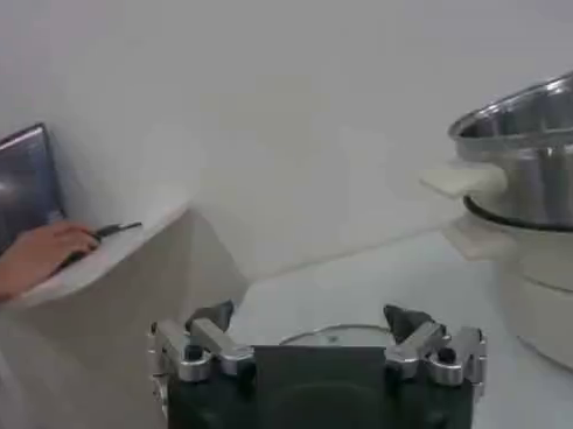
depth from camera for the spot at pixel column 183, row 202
The spot at pixel column 183, row 202 sits about 75.7 centimetres away.
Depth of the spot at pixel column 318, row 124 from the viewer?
67.5 centimetres, roughly.
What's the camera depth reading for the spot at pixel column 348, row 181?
Roughly 69.7 centimetres.
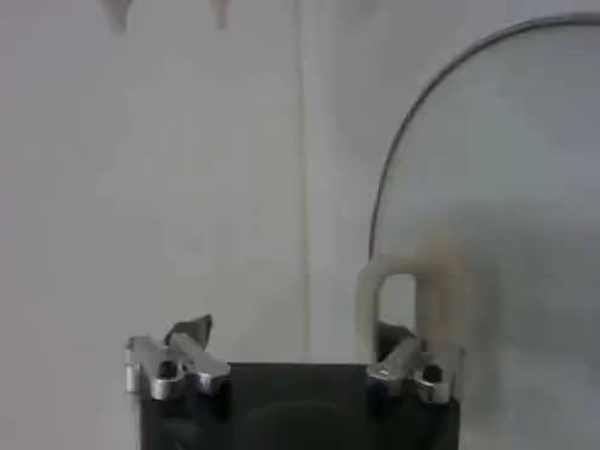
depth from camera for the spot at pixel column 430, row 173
The spot at pixel column 430, row 173 sits about 25.9 centimetres away.
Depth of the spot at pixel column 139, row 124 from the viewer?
51.2 centimetres, roughly.
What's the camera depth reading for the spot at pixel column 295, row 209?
Roughly 56.3 centimetres.
